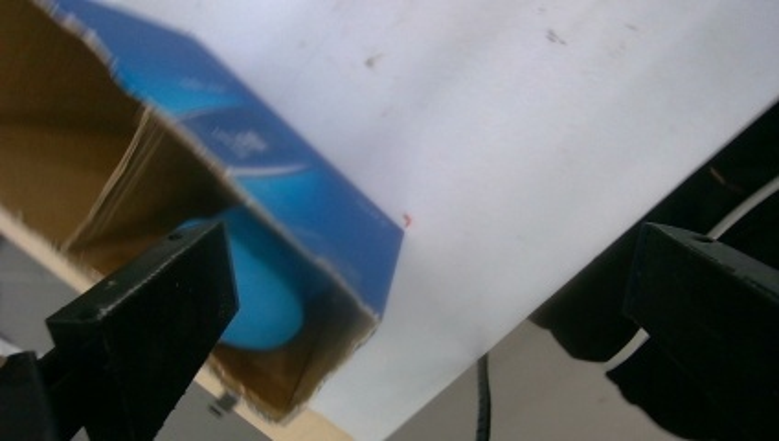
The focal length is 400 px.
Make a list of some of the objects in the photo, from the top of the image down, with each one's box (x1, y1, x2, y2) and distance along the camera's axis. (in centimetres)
blue cardboard box: [0, 0, 402, 419]; 31.7 cm
blue computer mouse: [215, 208, 303, 351]; 20.8 cm

